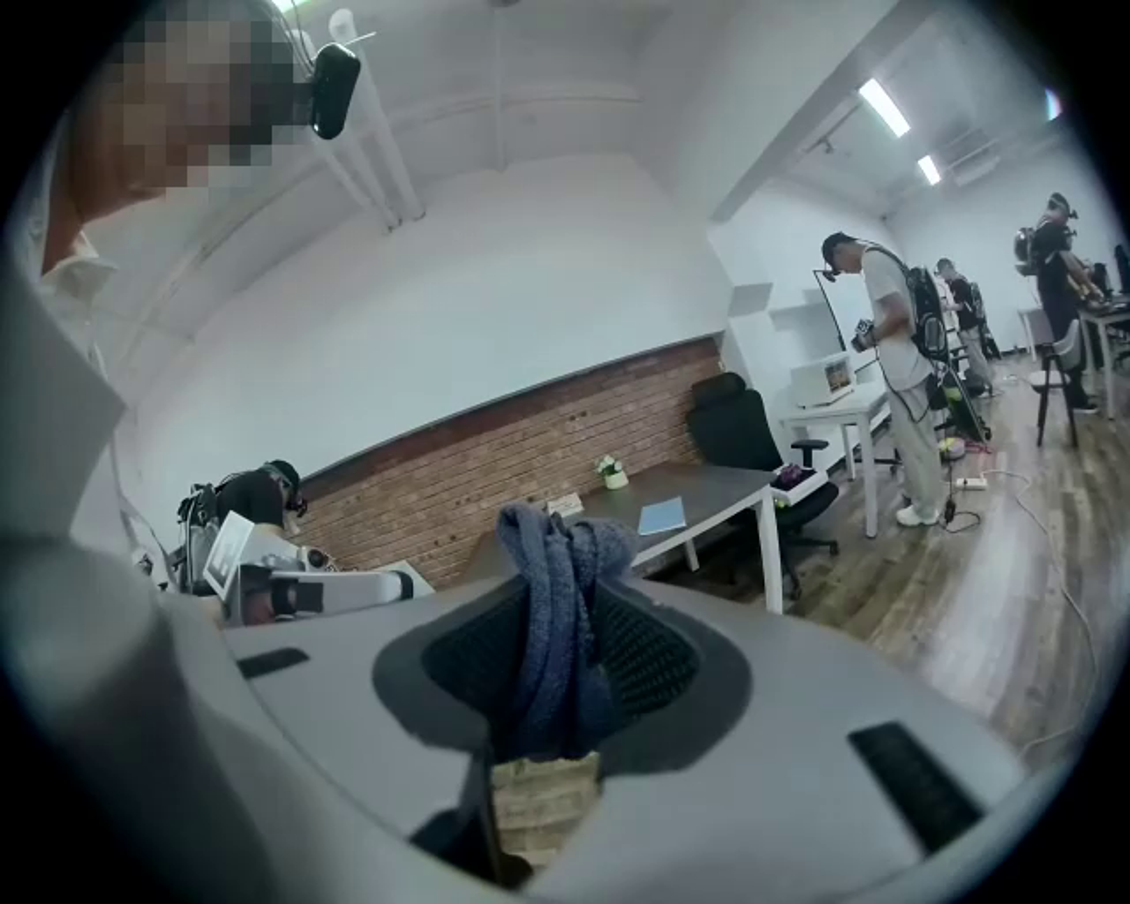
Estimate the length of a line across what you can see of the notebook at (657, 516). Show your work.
Real size ≈ 15.0 cm
Edges: (639, 521), (684, 511)
Size in pixels = sqrt((684 - 639)^2 + (521 - 511)^2) = 46 px
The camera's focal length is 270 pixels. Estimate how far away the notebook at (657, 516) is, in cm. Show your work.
Distance from the camera = focal length * real size / size in pixels = 270 * 15.0 / 46 = 88.0 cm
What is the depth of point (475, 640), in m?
0.07
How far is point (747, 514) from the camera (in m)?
1.16
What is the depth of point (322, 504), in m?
1.34
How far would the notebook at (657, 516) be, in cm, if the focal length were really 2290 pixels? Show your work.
Distance from the camera = focal length * real size / size in pixels = 2290 * 15.0 / 46 = 746.7 cm
